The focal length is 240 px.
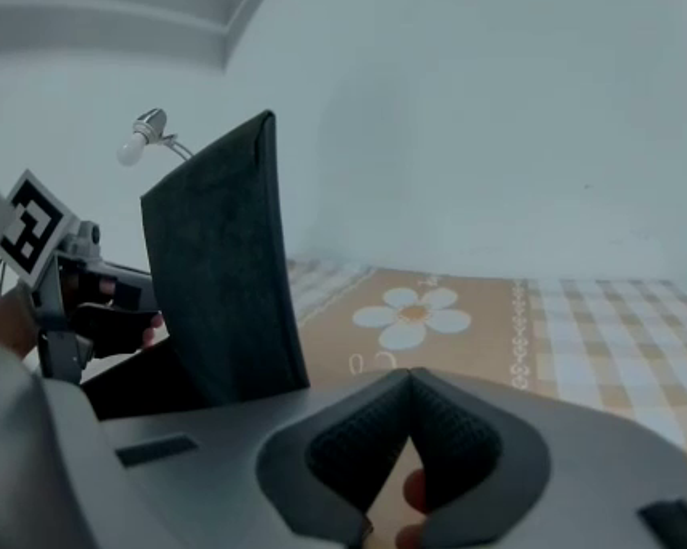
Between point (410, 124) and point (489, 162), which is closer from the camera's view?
point (489, 162)

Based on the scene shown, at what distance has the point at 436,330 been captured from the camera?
11.93 inches

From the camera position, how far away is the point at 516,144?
0.31 m

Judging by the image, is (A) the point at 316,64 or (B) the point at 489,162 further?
(A) the point at 316,64

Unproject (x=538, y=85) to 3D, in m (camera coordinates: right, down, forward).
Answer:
(0.317, -0.329, 0.248)

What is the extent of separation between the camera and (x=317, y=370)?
0.28m

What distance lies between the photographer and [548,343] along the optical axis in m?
0.21

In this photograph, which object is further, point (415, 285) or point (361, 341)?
point (415, 285)

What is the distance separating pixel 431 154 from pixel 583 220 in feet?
1.05

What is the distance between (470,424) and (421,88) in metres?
0.53

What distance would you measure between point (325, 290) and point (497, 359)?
34.8 centimetres

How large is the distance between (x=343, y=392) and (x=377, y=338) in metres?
0.24

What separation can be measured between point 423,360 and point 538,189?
359 mm

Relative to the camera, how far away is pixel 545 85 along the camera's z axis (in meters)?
0.24

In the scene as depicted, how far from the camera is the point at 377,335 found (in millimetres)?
325

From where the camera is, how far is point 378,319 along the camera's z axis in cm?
36.3

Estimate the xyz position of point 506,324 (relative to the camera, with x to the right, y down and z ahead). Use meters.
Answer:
(0.214, 0.073, 0.273)

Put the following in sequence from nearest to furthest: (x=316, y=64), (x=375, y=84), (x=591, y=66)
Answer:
(x=591, y=66) < (x=375, y=84) < (x=316, y=64)

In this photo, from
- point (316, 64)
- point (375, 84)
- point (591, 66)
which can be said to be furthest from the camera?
point (316, 64)

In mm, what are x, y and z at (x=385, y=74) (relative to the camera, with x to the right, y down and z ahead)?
(65, -419, 403)

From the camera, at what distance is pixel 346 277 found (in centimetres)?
55.2

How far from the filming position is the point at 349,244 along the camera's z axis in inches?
23.73

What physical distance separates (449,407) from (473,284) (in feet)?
1.27
